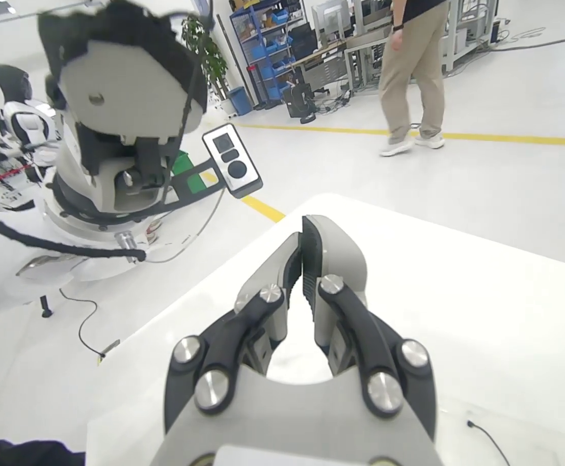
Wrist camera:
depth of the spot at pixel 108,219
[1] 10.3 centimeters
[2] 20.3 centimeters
[2]
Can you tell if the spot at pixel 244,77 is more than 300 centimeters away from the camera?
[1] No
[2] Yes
[2]
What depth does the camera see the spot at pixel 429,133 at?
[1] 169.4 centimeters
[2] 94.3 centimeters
[1]
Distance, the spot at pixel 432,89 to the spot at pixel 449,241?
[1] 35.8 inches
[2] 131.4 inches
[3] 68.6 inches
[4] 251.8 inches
[3]
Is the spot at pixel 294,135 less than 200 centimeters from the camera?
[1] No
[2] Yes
[1]
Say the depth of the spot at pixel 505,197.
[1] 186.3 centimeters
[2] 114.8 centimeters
[2]
